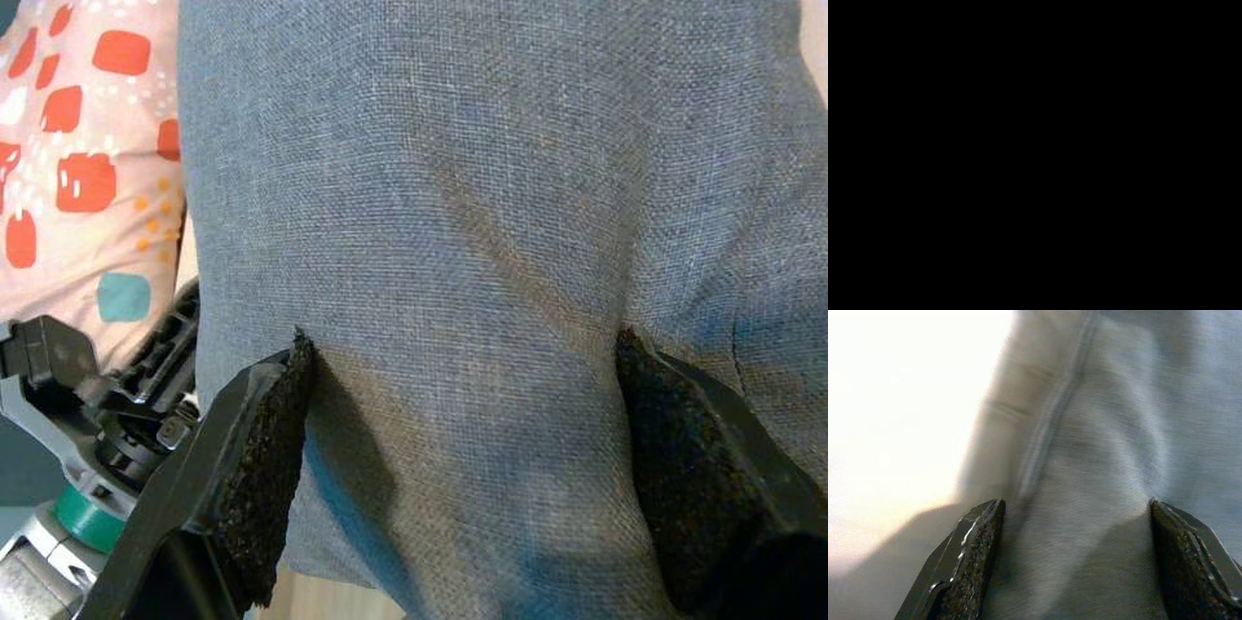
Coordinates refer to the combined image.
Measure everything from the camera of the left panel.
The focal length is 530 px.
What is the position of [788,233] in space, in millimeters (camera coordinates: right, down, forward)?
(69, -14, 97)

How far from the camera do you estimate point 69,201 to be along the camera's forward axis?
53.1cm

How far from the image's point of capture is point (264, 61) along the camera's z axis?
0.107 metres

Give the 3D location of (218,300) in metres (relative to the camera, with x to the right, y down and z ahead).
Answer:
(-0.049, -0.001, 0.130)

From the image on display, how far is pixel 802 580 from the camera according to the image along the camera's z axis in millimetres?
62

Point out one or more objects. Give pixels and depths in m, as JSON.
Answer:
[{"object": "grey pillow", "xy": [453, 233], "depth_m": 0.089}]

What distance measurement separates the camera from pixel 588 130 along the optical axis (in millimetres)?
91

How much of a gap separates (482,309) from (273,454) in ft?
0.134

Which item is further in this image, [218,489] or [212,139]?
[212,139]

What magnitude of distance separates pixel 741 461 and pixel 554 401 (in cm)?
2.7

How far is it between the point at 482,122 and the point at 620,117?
1.02 inches

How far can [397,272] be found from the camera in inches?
3.65

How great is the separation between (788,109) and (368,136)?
77 millimetres

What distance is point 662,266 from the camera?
0.100m

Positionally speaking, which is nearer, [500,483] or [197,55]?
[500,483]

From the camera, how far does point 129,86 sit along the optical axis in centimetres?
55.2

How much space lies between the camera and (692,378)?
81 mm

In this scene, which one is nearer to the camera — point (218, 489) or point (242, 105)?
point (218, 489)
